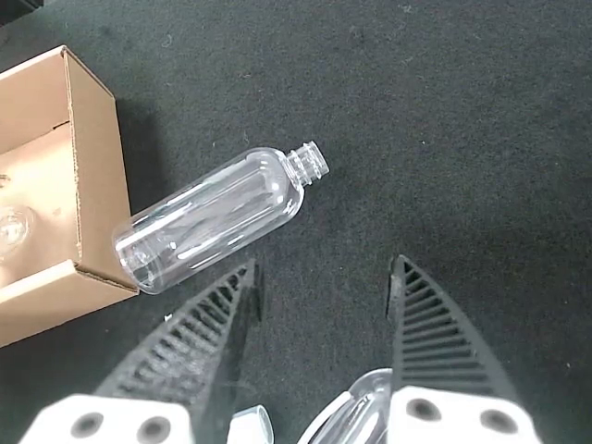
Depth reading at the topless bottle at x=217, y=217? about 20.3 centimetres
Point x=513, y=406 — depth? about 7.5 centimetres
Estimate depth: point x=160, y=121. about 28.4 centimetres
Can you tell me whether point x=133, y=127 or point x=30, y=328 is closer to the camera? point x=30, y=328
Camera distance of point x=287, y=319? about 21.1 centimetres
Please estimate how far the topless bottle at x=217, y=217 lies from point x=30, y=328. about 13.4 centimetres
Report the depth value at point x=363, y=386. about 18.0 centimetres
